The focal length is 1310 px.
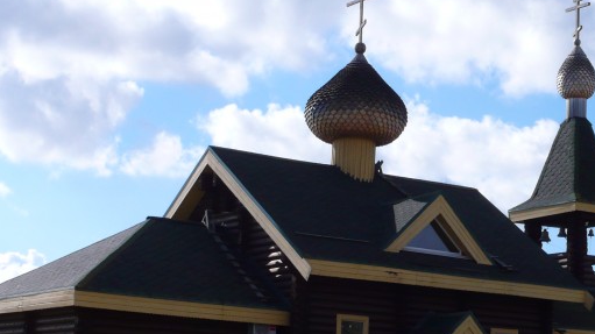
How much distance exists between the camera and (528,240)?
3192 centimetres

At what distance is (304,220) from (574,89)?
46.4 ft

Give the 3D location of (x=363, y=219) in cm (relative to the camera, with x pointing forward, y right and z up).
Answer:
(2874, 145, -115)

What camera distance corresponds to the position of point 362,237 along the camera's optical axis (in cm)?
2779

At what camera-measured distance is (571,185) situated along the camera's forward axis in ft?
119

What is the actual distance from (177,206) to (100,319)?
615cm

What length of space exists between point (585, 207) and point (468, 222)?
561cm

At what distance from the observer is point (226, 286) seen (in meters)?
26.1

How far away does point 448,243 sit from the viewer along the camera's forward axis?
28592mm

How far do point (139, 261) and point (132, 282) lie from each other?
104cm

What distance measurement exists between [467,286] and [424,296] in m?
0.97

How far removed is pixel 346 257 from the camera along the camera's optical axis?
85.3 ft

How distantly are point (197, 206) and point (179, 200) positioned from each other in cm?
56

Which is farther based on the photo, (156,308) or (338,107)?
(338,107)

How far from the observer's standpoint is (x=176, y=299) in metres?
24.8

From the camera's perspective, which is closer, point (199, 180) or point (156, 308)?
point (156, 308)

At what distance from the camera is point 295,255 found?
83.8 feet

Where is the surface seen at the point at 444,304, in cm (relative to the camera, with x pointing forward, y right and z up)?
(2808, 316, -296)

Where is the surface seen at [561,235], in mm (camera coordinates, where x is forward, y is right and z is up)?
(37042, 7561, -1953)

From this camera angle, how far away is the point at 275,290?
88.3 ft
